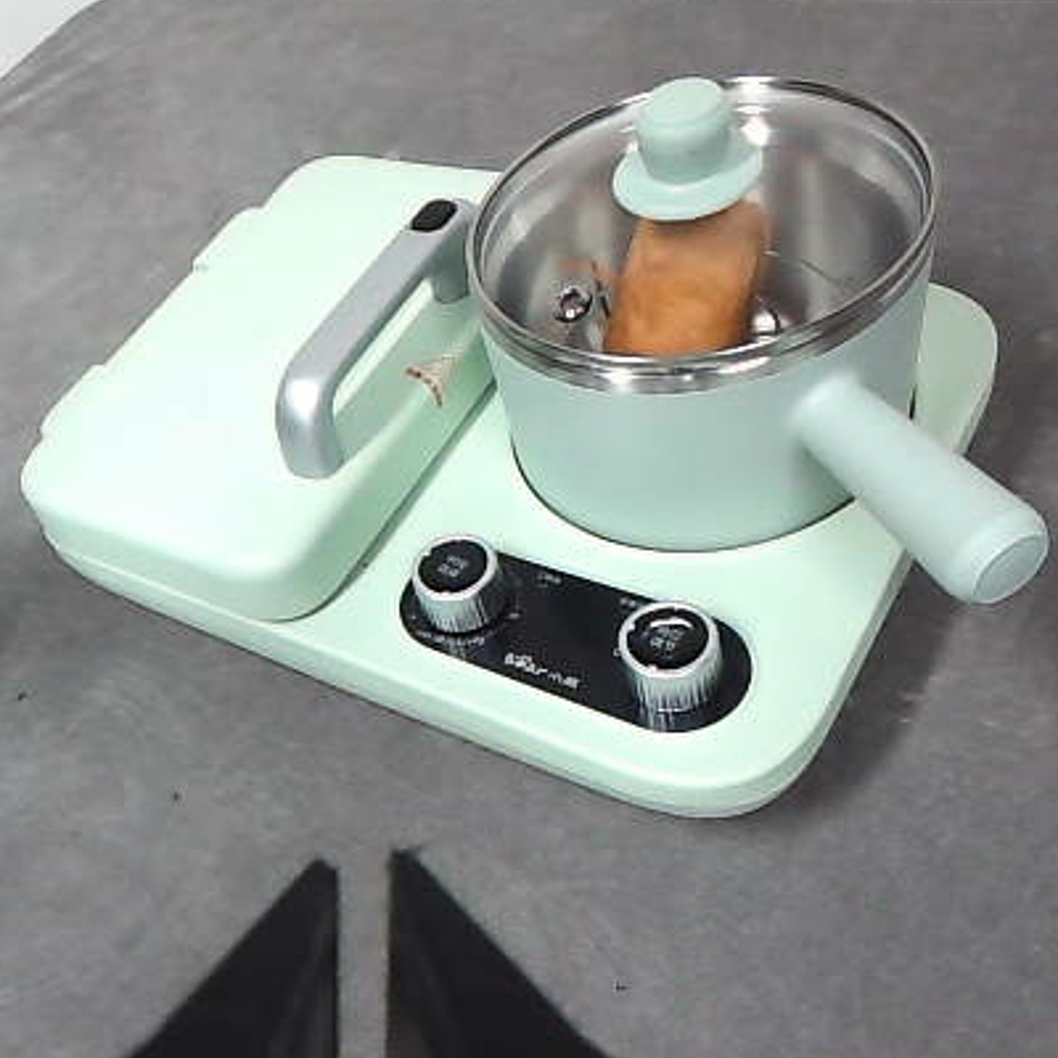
How wide is the lid at [845, 186] from the gripper's point of view?
A) 3.8 inches B) 7.0 inches
-> A
What is the depth value of the lid at [845, 186]?
A) 26.0 inches B) 16.5 inches C) 10.5 inches D) 6.7 inches
-> B
